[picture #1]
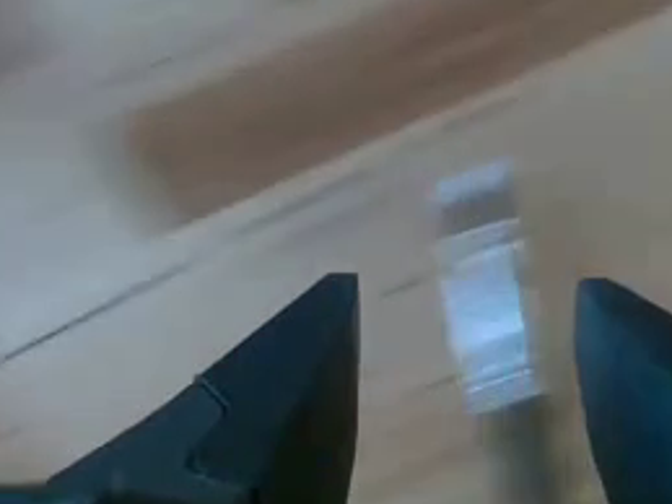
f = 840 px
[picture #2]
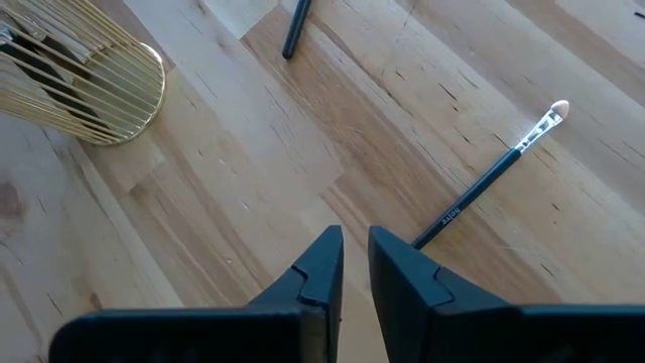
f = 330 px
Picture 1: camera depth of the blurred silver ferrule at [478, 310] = 136 mm
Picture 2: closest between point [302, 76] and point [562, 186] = Point [562, 186]
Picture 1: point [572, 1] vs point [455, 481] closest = Point [572, 1]
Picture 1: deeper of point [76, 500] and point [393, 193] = Point [393, 193]
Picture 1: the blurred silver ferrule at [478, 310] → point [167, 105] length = 59 mm
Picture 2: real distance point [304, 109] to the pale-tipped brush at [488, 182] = 115 mm
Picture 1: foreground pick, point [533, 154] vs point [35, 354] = Point [533, 154]
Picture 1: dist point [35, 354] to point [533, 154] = 89 mm
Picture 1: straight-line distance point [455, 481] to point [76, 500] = 120 mm
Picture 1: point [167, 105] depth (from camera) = 129 mm
